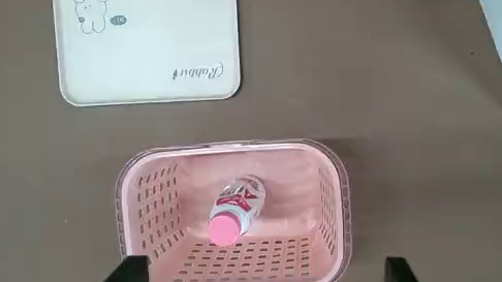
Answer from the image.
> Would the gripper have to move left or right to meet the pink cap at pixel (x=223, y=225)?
Left, I think.
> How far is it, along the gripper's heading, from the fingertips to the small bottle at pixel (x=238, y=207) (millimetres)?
343 mm or so.
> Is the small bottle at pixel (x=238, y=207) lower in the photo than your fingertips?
No.
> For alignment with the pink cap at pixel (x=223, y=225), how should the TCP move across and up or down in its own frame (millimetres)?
It's 77 mm to the left and 100 mm down.
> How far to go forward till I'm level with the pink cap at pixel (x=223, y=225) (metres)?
That'd be 0.310 m.
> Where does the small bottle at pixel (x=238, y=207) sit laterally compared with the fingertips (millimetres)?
65 mm to the left, roughly.
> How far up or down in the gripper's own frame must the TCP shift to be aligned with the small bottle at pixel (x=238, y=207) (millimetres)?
It's 88 mm down.
